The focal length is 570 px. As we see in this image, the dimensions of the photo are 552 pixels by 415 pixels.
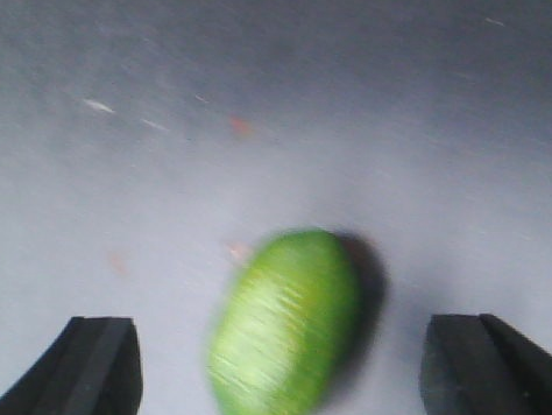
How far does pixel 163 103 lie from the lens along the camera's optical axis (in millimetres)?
299

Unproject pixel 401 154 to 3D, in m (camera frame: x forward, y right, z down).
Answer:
(0.254, 0.056, -0.024)

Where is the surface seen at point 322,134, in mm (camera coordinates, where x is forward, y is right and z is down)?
(268, 22, -34)

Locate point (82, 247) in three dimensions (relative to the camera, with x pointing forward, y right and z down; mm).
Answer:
(305, -103, 21)

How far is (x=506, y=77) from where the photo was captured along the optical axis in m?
0.244

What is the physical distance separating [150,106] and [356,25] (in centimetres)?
11.4

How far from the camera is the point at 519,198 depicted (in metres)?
0.236

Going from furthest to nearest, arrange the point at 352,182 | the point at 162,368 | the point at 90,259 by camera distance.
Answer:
the point at 90,259 > the point at 162,368 > the point at 352,182

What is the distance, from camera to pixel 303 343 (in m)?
0.210

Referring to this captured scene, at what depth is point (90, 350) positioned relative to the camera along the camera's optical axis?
0.329 feet

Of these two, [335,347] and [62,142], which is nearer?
[335,347]

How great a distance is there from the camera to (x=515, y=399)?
0.089m

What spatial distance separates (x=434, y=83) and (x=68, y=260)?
0.206 meters

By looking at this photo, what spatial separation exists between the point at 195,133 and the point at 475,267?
0.149m

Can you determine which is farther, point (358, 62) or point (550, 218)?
point (358, 62)

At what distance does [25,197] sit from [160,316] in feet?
0.356

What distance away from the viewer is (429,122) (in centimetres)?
25.2

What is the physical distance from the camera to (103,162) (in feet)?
1.008

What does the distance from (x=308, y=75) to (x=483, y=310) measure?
13.3 centimetres

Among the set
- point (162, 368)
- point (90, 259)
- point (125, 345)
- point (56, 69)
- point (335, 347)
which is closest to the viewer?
point (125, 345)

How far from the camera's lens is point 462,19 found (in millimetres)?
253

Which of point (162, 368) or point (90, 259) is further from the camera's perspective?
point (90, 259)
